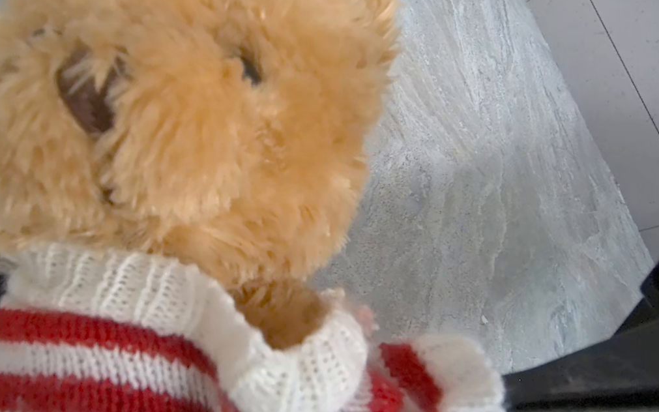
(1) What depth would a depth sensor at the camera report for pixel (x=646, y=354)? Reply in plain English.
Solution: Roughly 11.6 cm from the viewpoint.
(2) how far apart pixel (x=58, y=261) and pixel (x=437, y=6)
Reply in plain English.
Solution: They're about 46.4 cm apart.
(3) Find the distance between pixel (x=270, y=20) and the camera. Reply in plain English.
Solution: Looks like 11.0 cm.
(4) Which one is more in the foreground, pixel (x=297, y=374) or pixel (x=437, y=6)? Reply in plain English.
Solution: Pixel (x=297, y=374), by the look of it.
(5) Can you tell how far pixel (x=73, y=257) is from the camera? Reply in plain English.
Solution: 8.9 cm.
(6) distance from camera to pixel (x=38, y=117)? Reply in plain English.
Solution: Roughly 8.6 cm.
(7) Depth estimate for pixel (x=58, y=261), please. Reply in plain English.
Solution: I'd say 8.8 cm.
